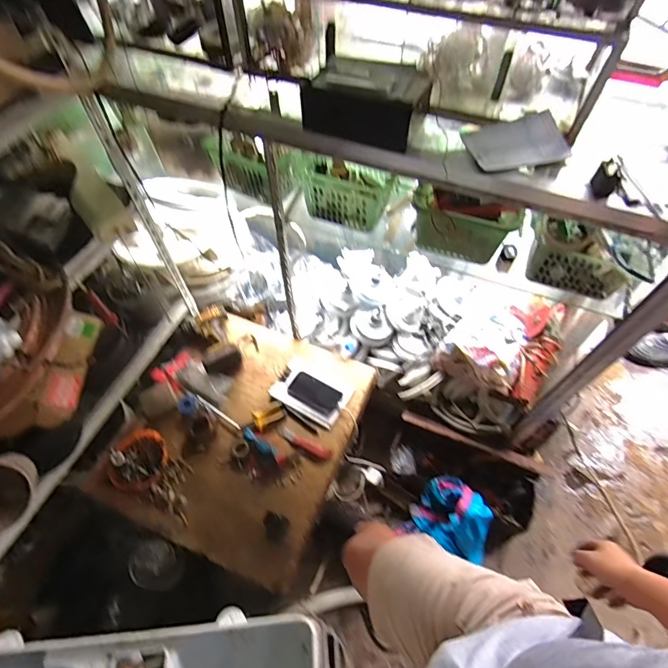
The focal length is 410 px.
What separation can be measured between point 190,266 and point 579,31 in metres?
1.175

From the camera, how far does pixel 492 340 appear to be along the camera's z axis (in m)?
1.177

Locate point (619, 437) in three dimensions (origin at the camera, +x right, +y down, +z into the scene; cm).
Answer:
(106.1, 38.4, 150.9)

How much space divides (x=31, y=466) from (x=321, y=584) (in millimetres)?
836

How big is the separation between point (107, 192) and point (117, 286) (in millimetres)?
390

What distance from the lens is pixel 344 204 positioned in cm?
87.7

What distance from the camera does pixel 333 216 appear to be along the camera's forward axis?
3.005 ft

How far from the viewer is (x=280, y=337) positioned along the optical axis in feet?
4.652

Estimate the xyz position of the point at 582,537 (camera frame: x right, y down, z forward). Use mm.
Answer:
(801, 659, 1314)

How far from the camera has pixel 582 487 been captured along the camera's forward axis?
4.582ft

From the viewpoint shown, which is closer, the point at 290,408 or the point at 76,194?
the point at 76,194

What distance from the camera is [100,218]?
86.3cm

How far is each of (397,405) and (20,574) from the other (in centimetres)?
114.6

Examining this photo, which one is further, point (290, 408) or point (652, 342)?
point (652, 342)

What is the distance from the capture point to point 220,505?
1090mm

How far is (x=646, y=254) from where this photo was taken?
0.735 m

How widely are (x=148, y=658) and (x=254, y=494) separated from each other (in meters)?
0.582

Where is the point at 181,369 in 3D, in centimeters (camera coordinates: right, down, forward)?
(-47.4, 11.1, 126.6)

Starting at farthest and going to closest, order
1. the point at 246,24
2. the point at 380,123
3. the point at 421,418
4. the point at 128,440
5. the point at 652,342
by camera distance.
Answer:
1. the point at 652,342
2. the point at 421,418
3. the point at 128,440
4. the point at 246,24
5. the point at 380,123

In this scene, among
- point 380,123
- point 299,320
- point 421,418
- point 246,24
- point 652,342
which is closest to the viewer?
point 380,123

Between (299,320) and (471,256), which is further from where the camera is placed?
(299,320)

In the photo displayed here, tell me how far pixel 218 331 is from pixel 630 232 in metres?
1.087

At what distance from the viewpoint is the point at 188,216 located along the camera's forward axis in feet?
4.449
